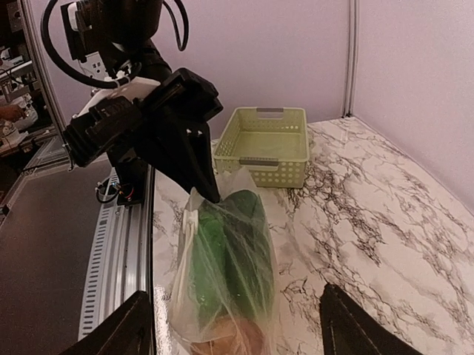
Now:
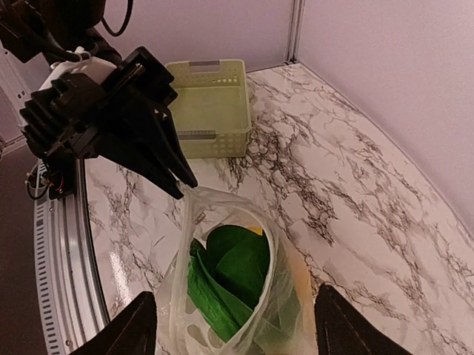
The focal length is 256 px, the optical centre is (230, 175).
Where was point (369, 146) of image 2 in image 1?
[416, 184]
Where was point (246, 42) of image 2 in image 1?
[307, 96]
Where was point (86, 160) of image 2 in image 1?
[156, 179]
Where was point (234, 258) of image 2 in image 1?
moved
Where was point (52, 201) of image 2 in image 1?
[119, 207]
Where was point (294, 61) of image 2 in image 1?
[349, 115]
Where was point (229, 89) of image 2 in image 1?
[291, 135]
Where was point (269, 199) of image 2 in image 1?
[323, 223]
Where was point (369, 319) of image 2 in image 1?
[413, 338]
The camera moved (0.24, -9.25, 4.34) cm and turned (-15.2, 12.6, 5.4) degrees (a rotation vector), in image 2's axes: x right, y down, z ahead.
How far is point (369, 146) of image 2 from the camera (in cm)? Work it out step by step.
Same point in image 1: (416, 184)
Lens distortion: too large to triangulate
Depth ≈ 54.7 cm
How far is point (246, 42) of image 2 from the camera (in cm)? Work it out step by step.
Same point in image 1: (307, 96)
Lens distortion: too large to triangulate
Depth ≈ 75.3 cm
